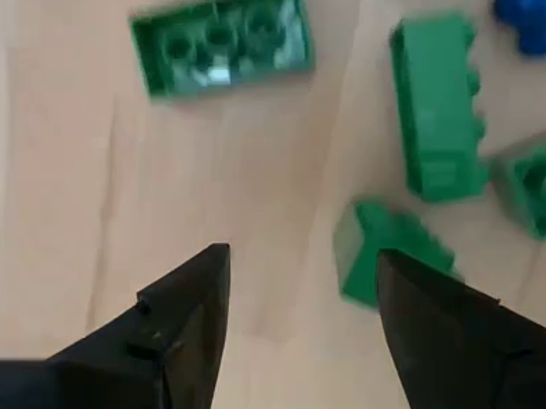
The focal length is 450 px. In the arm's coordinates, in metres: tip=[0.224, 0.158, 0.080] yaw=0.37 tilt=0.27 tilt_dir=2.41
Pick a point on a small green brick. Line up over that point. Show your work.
Small green brick: pixel (363, 261)
Spot straight below the gripper: (317, 213)
Gap right in the picture ~ 0.016 m
Gap up in the picture ~ -0.007 m
Picture right, in the arm's axes = (cos(yaw), sin(yaw)) = (cos(0.37), sin(0.37)) = (0.932, 0.362)
Picture up, in the arm's axes = (-sin(yaw), cos(yaw)) = (-0.362, 0.932)
Move = gap right * picture right + gap up * picture up = 0.016 * (0.932, 0.362) + (-0.007) * (-0.362, 0.932) = (0.017, -0.001) m
New position = tip + move = (0.224, 0.158) + (0.017, -0.001) = (0.241, 0.157) m
Length of the move = sqrt(0.017**2 + (-0.001)**2) = 0.017 m
Lined up to begin with (within 0.02 m)? 0.017 < 0.02, so yes
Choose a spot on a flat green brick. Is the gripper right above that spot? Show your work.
Flat green brick: pixel (222, 32)
Spot straight below the gripper: (317, 213)
Gap right in the picture ~ -0.035 m
Gap up in the picture ~ 0.071 m
Picture right, in the arm's axes = (cos(yaw), sin(yaw)) = (cos(0.37), sin(0.37)) = (0.932, 0.362)
Picture up, in the arm's axes = (-sin(yaw), cos(yaw)) = (-0.362, 0.932)
Move = gap right * picture right + gap up * picture up = -0.035 * (0.932, 0.362) + 0.071 * (-0.362, 0.932) = (-0.058, 0.054) m
New position = tip + move = (0.224, 0.158) + (-0.058, 0.054) = (0.166, 0.212) m
Length of the move = sqrt((-0.058)**2 + 0.054**2) = 0.079 m
Lined up (within 0.02 m)? 0.079 >= 0.02, so no
